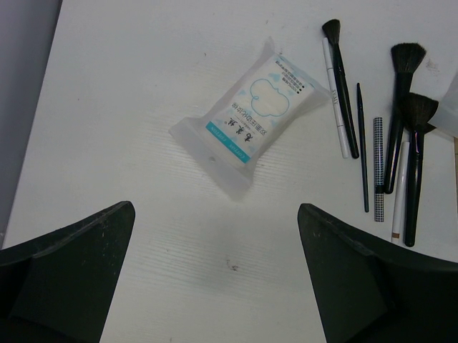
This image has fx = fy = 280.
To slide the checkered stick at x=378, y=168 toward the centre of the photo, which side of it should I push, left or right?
Right.
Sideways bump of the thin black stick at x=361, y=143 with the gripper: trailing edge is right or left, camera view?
Left.
